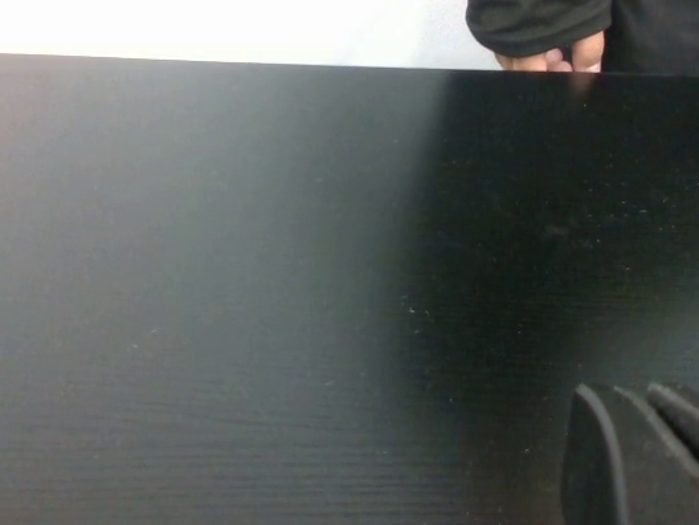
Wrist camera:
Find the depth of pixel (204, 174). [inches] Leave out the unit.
19.2
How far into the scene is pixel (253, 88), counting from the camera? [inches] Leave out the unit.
22.4
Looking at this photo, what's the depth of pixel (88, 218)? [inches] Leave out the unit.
17.9
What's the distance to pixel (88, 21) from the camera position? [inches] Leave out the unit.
27.0
